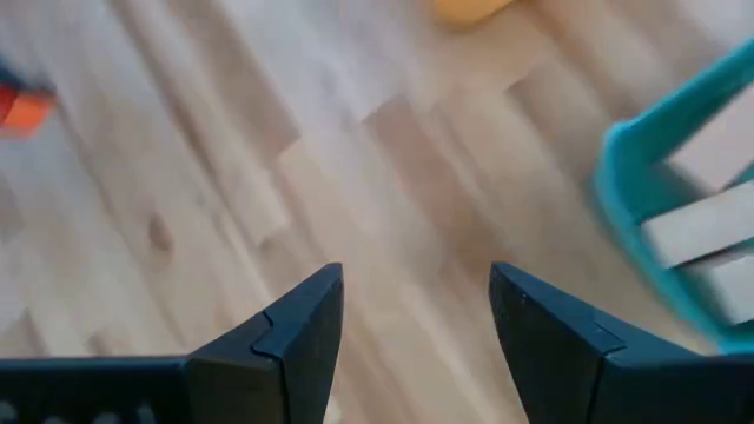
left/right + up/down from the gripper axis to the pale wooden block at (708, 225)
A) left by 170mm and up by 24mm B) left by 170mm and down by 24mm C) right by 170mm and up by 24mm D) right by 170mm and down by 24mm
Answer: D) right by 170mm and down by 24mm
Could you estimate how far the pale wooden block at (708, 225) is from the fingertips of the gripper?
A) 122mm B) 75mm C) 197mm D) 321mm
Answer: C) 197mm
